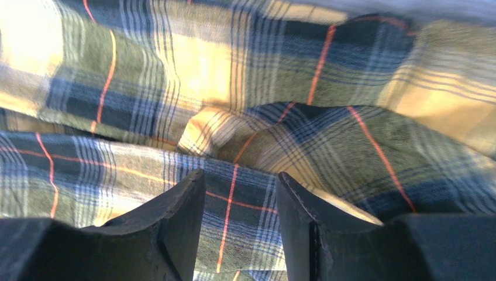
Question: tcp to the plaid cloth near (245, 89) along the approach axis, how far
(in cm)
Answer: roughly 3.8 centimetres

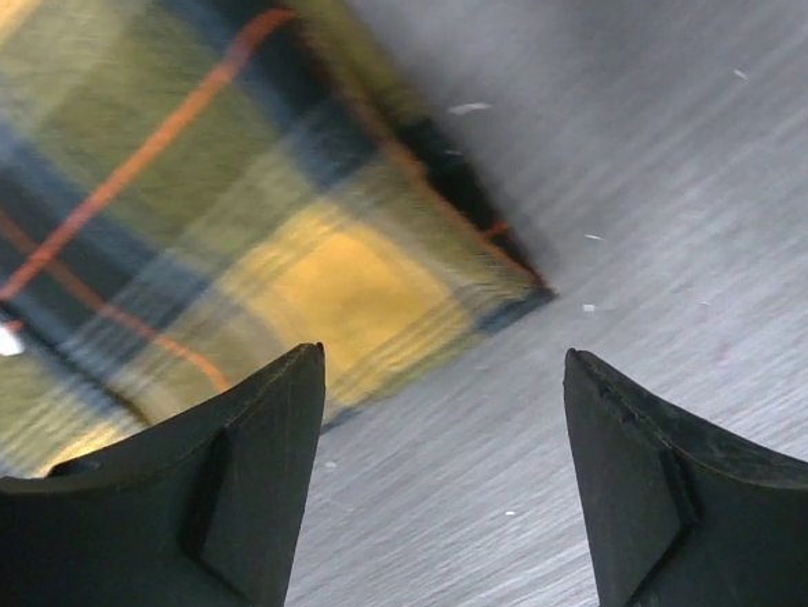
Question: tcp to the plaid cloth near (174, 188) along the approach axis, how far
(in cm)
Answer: roughly 3.7 centimetres

